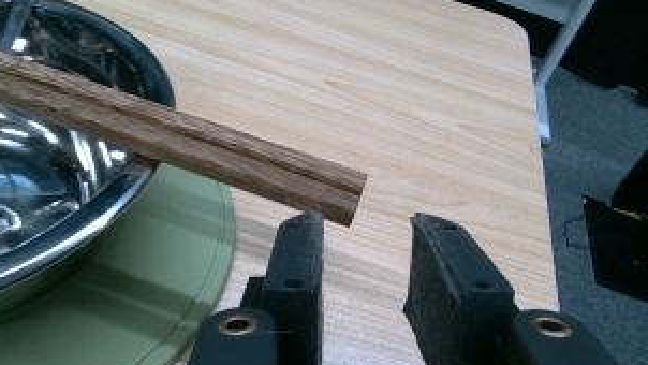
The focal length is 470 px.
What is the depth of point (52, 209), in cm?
15.4
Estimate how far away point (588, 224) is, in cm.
119.6
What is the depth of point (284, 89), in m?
0.241
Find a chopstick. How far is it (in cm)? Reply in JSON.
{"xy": [168, 136], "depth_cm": 11.6}
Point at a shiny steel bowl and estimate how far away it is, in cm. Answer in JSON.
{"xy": [61, 181], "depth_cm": 15.9}
